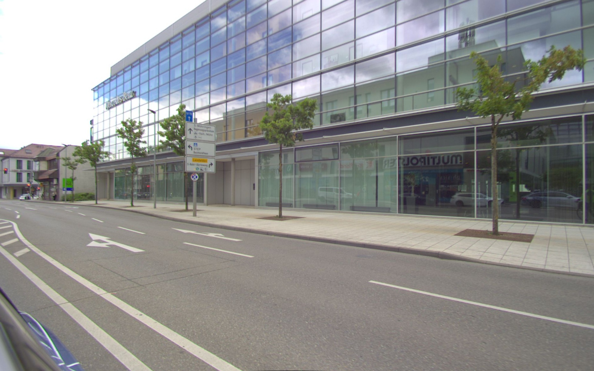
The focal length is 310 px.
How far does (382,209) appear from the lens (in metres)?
16.8

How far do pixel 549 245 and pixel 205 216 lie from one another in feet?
54.2

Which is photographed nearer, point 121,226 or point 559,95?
point 559,95

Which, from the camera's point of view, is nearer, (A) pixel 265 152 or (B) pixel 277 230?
(B) pixel 277 230

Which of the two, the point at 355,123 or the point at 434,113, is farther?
the point at 355,123

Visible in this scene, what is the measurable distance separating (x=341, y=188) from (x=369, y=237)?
8.74 meters

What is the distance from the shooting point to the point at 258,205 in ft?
76.0

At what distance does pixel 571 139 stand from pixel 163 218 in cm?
1993

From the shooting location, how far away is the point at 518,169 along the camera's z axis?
12813mm

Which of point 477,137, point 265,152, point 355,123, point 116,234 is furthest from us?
point 265,152

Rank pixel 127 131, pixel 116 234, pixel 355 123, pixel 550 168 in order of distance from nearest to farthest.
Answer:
pixel 116 234 → pixel 550 168 → pixel 355 123 → pixel 127 131

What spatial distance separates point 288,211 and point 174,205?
15516 millimetres

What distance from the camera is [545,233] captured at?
412 inches

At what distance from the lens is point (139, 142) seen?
2943 cm

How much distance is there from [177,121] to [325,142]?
1050 centimetres

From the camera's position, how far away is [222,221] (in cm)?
1621

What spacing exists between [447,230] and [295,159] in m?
11.6

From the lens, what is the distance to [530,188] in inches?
494

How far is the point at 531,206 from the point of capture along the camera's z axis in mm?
12533

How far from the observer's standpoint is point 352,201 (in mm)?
18353

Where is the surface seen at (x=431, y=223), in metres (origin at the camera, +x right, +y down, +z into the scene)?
(6.06, 1.66, 13.49)

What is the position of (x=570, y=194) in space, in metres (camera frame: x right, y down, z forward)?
(10.69, 0.36, 11.84)

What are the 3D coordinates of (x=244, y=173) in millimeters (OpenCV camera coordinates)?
(-4180, -894, 27041)
